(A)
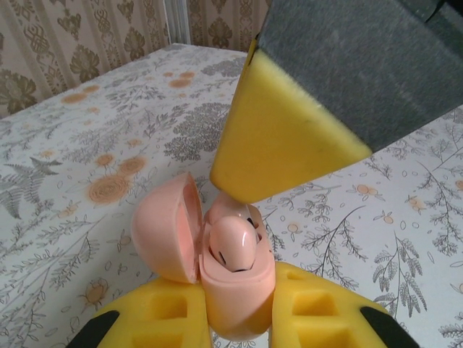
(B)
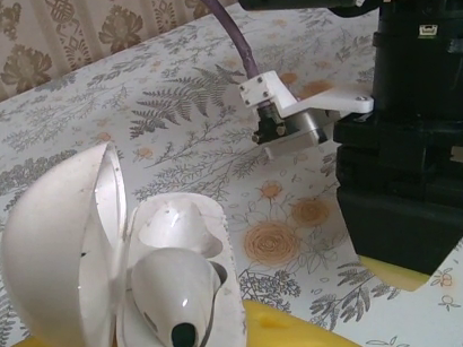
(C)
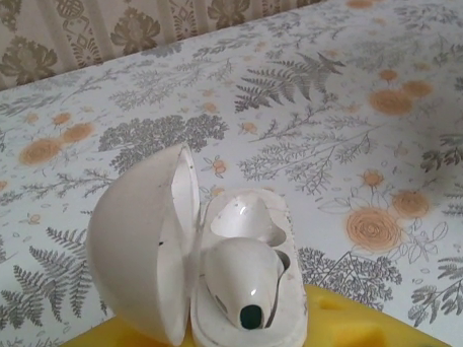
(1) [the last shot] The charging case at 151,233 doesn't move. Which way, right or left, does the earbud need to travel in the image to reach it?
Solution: left
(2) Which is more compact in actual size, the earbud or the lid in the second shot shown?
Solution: earbud
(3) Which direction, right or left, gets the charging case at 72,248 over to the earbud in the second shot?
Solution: right
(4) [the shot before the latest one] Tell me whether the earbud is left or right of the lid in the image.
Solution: right
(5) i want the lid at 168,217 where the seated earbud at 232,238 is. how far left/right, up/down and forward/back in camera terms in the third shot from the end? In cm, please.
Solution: right 1.6 / down 0.6 / forward 0.4
